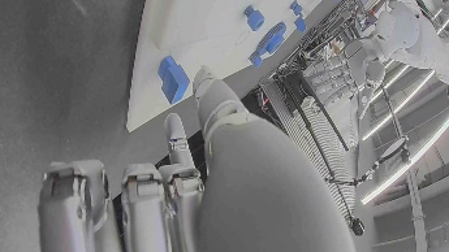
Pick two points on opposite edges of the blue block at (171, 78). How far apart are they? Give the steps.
Real span ≈ 2.2 cm
Edges: (161, 85), (184, 71)
Apparent span = √((184 − 161)² + (85 − 71)²) = 27 px
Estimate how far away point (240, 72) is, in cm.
36.9
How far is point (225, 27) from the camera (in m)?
0.131
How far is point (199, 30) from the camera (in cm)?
10.9
